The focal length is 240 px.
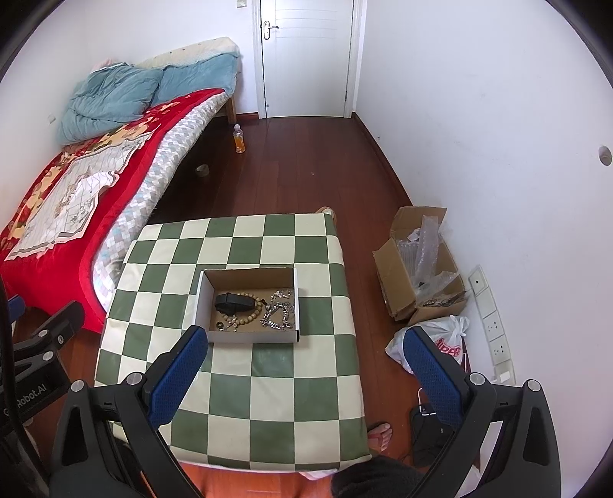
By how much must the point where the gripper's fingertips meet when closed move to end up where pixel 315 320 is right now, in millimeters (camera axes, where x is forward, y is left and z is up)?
(318, -19, -80)

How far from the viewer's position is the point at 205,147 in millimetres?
1721

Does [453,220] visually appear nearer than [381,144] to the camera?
Yes

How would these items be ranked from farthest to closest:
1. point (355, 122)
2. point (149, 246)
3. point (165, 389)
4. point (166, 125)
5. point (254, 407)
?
point (355, 122) → point (166, 125) → point (149, 246) → point (254, 407) → point (165, 389)

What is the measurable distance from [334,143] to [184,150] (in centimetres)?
123.0

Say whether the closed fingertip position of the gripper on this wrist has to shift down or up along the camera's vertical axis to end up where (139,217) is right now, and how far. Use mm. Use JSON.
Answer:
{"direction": "up", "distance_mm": 181}

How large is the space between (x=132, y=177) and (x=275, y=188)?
0.855 meters

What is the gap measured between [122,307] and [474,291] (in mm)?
1107

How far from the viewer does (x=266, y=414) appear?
34.1 centimetres

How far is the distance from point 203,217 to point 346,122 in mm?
1722

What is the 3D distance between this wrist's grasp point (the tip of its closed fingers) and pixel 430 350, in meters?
0.069

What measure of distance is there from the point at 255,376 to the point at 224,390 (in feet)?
0.213

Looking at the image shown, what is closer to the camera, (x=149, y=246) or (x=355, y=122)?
(x=149, y=246)

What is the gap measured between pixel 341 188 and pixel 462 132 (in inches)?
32.62

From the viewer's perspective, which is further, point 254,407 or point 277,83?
point 277,83

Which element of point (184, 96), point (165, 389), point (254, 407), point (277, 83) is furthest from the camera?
point (277, 83)

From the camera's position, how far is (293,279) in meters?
0.462

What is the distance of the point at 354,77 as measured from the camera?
5.659ft

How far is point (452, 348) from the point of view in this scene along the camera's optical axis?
600 mm

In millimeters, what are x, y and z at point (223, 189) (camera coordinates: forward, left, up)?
(1379, 507, 446)

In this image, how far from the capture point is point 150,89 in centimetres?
123.8

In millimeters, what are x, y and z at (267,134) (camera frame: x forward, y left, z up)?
(1845, 325, 1101)

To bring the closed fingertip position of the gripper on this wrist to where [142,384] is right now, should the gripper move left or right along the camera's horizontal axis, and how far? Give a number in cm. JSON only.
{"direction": "left", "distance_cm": 5.8}

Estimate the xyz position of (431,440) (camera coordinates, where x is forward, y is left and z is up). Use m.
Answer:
(0.586, -0.469, -0.667)

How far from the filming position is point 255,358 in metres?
0.401

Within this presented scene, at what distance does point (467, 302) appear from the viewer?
2.465 feet

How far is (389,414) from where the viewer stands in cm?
68.9
